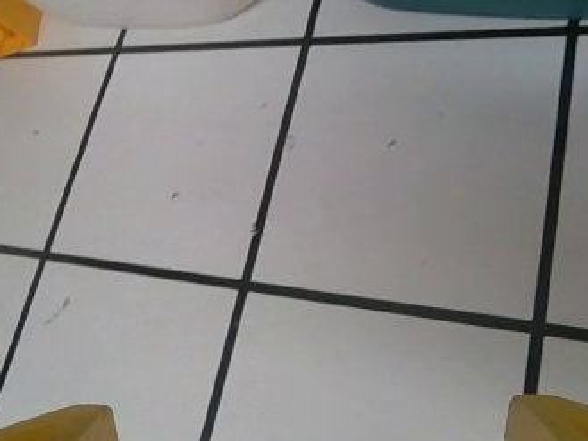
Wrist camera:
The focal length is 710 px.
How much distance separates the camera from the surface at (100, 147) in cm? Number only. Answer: 30.6
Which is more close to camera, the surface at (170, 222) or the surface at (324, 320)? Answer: surface at (324, 320)
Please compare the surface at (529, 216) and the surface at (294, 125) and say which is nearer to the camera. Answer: surface at (529, 216)
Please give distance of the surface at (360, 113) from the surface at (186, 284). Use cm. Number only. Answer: 8.9
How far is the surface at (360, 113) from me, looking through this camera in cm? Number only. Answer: 25.5
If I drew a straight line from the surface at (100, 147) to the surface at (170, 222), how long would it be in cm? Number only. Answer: 5.8
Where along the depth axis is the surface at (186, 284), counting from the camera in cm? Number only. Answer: 26.2
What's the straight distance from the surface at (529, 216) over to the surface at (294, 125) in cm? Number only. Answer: 9.4
